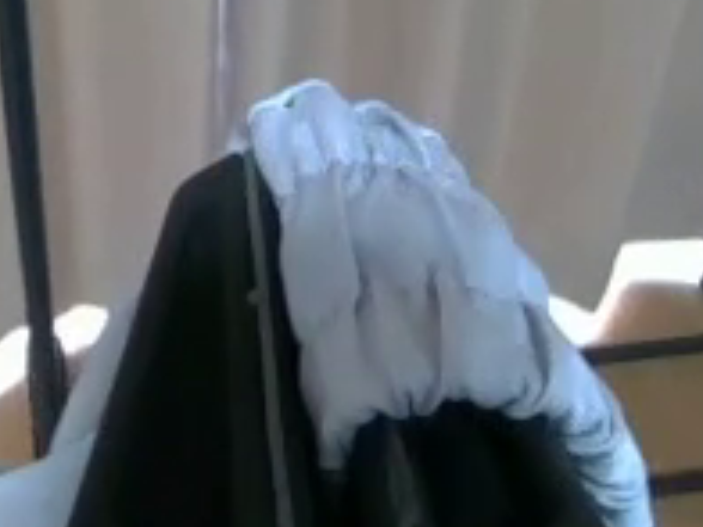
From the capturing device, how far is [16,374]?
3.638 ft

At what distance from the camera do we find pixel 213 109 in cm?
95.9

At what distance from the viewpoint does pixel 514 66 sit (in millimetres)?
1032

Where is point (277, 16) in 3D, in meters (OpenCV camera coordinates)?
(-0.061, -0.194, 0.906)

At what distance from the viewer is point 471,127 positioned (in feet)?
3.44

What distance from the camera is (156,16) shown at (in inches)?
35.41

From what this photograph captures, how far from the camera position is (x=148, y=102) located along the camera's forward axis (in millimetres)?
956

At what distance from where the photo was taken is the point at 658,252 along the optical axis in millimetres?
1278

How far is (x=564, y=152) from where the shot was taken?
1.10 meters

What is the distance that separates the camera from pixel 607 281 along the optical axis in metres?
1.20
